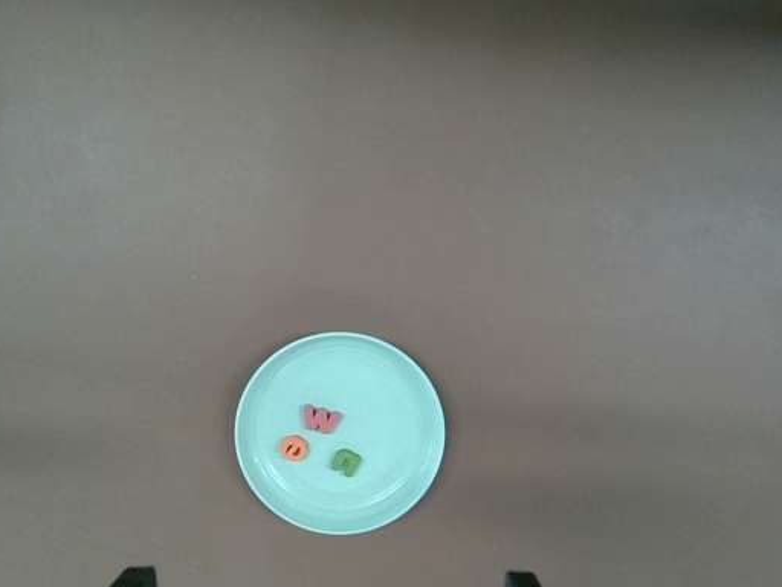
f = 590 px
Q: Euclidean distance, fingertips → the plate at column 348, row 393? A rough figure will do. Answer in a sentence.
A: The gap between the jaw tips and the plate at column 348, row 393 is about 0.41 m.
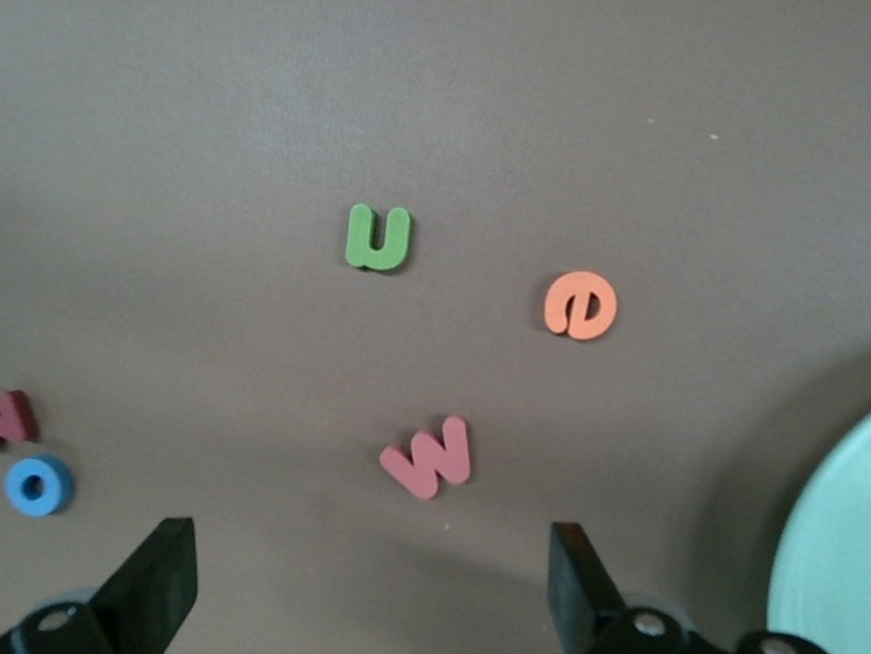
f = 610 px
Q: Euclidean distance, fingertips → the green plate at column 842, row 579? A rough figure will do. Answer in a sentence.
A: The gap between the jaw tips and the green plate at column 842, row 579 is about 0.18 m.
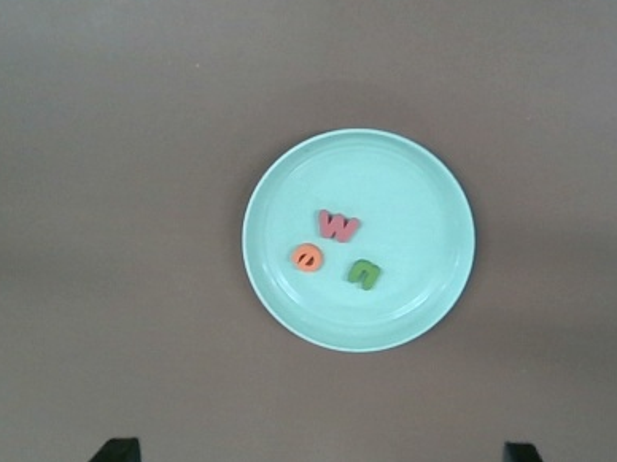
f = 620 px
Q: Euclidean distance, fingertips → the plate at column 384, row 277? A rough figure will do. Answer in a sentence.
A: The gap between the jaw tips and the plate at column 384, row 277 is about 0.39 m.
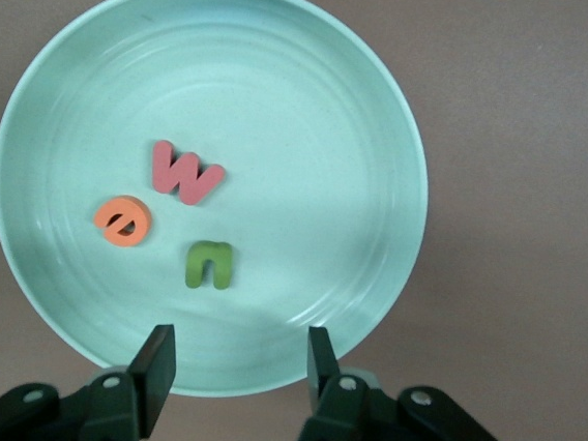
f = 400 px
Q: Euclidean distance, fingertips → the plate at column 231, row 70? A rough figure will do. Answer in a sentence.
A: The gap between the jaw tips and the plate at column 231, row 70 is about 0.12 m.
